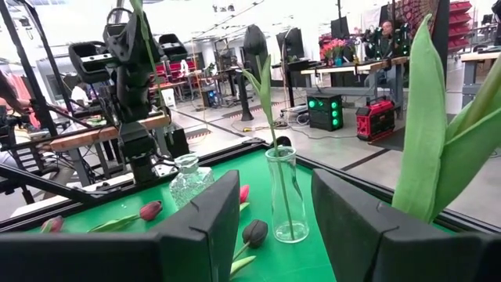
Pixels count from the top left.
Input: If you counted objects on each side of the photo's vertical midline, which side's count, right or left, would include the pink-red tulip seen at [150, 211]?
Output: Left.
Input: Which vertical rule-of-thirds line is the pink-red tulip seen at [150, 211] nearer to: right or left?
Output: Left.
